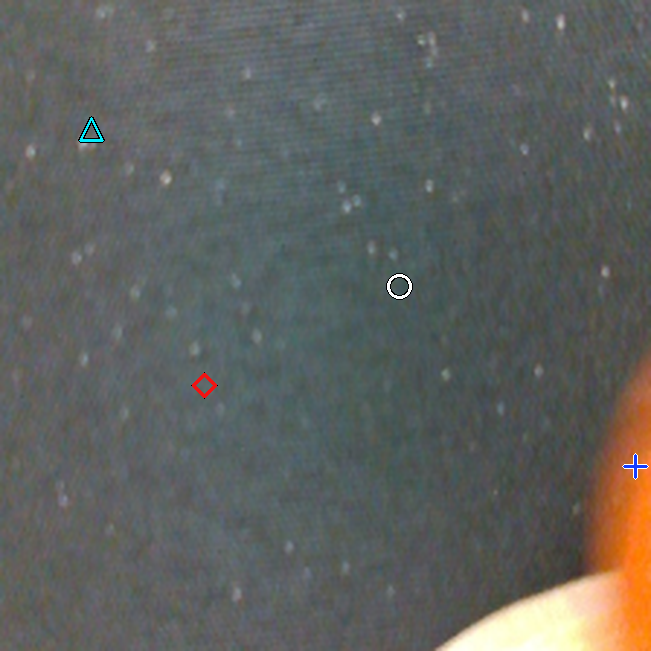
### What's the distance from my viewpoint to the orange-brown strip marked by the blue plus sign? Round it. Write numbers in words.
Seven centimetres.

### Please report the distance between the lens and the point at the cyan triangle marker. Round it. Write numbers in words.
Eight centimetres.

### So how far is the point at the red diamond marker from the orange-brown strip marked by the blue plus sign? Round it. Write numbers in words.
Five centimetres.

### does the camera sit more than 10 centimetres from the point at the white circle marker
No.

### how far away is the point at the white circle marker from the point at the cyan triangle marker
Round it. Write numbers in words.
Three centimetres.

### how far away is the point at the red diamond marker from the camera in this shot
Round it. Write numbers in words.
Eight centimetres.

